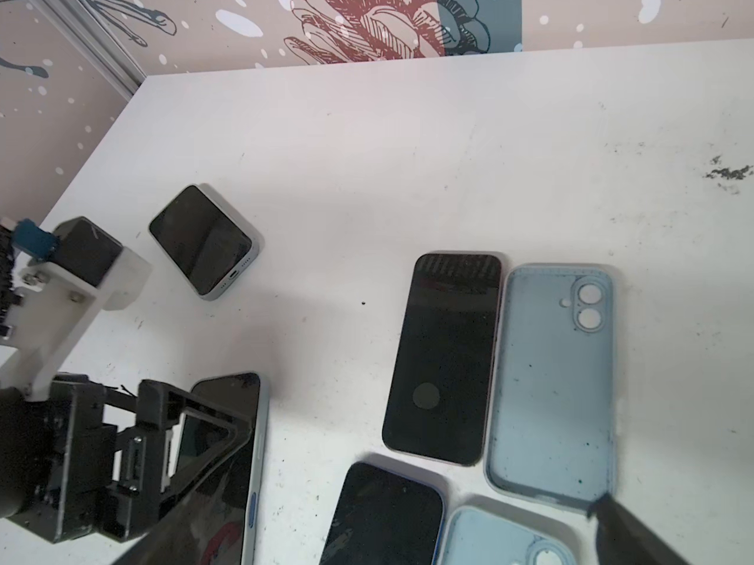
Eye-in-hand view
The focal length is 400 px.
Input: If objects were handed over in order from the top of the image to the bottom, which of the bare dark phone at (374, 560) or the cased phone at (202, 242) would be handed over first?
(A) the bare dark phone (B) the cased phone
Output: B
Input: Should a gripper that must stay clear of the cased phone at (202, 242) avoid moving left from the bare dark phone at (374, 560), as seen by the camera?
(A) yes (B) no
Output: A
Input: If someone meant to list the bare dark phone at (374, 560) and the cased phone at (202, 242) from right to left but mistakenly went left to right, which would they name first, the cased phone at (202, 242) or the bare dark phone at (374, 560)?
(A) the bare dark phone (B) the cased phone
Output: B
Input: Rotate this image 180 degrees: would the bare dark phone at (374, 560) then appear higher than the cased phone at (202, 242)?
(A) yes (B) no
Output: A
